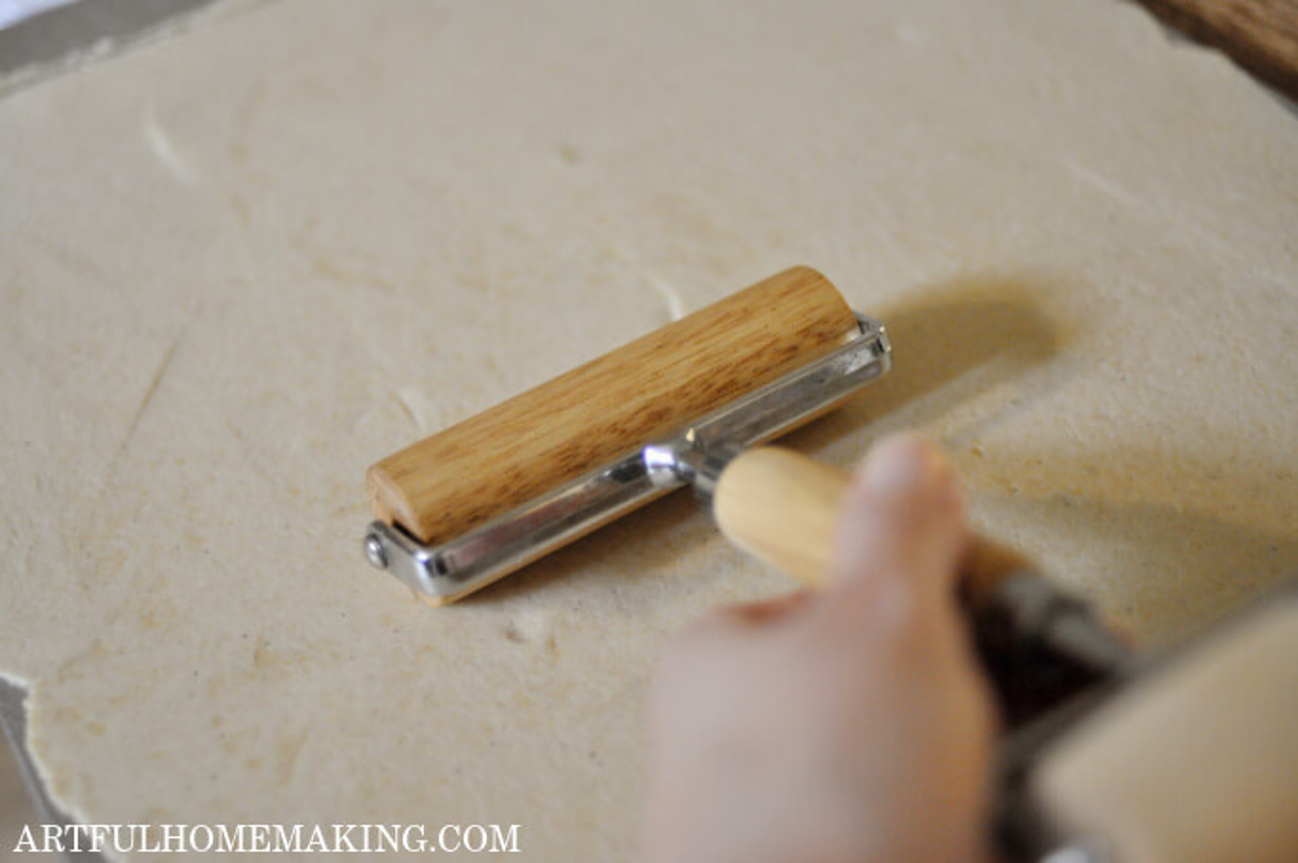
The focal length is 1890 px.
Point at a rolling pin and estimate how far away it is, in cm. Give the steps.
Location: (707, 449)
Edges: (382, 460), (1124, 649)
Size in the image = √((1124 − 382)² + (649 − 460)²) = 766 px
True size ≈ 14.5 cm
Distance = focal length × true size / size in the image = 1890 × 14.5 / 766 = 35.8 cm
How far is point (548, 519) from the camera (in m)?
0.356
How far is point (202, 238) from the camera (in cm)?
47.1
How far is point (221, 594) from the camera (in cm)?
37.5
